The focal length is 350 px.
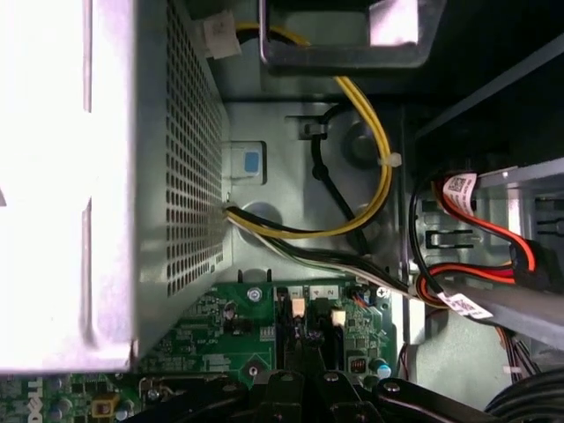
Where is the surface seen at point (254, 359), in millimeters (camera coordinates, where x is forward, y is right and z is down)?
(197, -15, 81)

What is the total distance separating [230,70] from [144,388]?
175 mm

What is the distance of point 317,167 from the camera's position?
8.31 inches

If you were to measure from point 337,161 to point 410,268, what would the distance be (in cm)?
7.7

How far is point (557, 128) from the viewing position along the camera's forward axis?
0.348 ft

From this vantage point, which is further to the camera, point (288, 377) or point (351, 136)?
point (351, 136)

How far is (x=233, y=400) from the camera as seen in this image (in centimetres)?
8.8

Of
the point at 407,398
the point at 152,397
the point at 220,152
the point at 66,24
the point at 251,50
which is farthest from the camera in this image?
the point at 152,397

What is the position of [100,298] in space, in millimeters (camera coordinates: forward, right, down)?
(57, -29, 13)

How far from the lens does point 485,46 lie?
0.14 meters

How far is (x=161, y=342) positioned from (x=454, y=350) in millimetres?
177

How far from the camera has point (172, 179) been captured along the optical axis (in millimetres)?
84

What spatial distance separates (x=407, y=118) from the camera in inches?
8.28

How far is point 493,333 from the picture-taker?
21.8 cm

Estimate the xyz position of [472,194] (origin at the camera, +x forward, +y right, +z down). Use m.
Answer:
(0.147, 0.081, -0.009)

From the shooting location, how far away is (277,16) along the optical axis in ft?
0.38

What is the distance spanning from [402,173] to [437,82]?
0.05 m

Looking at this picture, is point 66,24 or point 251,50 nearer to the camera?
point 66,24

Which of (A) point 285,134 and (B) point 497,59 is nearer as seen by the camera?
(B) point 497,59

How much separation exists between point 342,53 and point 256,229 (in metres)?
0.12

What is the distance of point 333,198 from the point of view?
0.21 m

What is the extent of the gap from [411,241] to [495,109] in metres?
0.06

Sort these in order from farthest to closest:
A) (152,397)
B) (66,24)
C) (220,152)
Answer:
(152,397) → (220,152) → (66,24)
